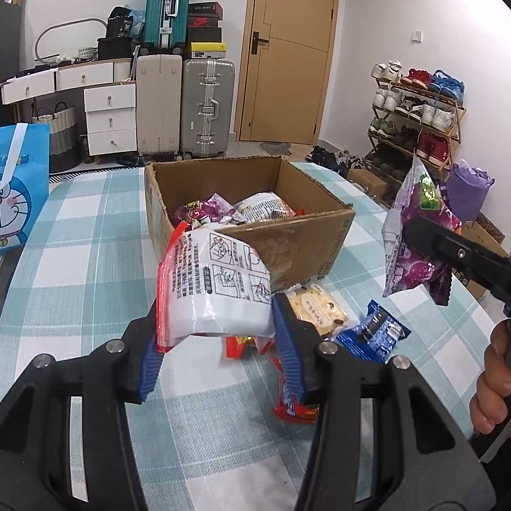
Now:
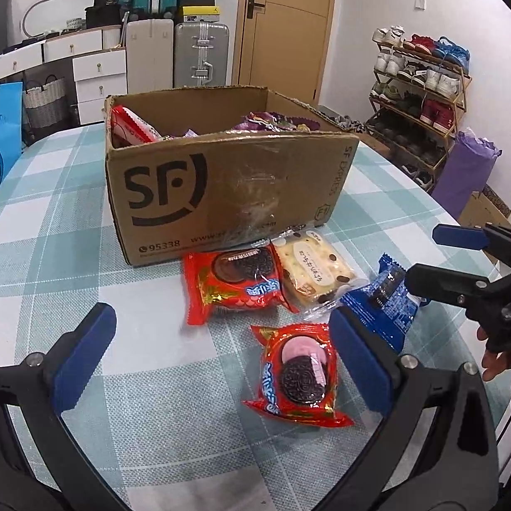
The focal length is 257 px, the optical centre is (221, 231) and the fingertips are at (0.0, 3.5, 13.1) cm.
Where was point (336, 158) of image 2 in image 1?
[337, 230]
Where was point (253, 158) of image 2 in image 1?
[276, 238]
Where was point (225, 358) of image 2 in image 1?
[254, 381]
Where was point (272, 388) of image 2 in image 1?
[290, 398]
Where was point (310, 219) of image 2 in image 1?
[314, 274]
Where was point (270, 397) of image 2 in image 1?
[289, 404]
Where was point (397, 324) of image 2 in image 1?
[378, 354]
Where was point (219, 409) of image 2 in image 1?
[252, 416]
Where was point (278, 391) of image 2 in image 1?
[293, 399]
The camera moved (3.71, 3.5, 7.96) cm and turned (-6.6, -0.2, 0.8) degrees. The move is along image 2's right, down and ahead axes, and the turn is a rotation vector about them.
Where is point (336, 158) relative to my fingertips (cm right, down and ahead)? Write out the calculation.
In image 1: (337, 230)
Lens distortion: too large to triangulate
Estimated depth ~ 24.5 cm
Right of the camera ~ 12.2 cm
Down from the camera ~ -7.7 cm
Offset = (right, down, depth) - fingertips = (12.2, -7.7, 24.5) - (0.0, 3.5, 13.1) = (12.2, -11.2, 11.4) cm
Between the fingers? no
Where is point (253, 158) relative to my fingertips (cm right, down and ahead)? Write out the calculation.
In image 1: (276, 238)
Lens distortion: small
Without the rotation = (276, 238) rotated by (6.6, 0.2, -0.8) degrees = (277, 208)
Shift in y = 208 - 158 = 50 px
Pixels from centre = 208 - 231 = -23 px
Depth = (focal length * move down - pixels from centre * move ahead) / shift = (257 * 3.5 - (-23) * 7.96) / 50 = (899.5 - (-183.08)) / 50 = 1082.58 / 50 = 21.7 cm
Right of the camera ~ 2.8 cm
Down from the camera ~ -6.3 cm
Offset = (right, down, depth) - fingertips = (2.8, -6.3, 21.7) - (0.0, 3.5, 13.1) = (2.8, -9.8, 8.6) cm
Between the fingers? no
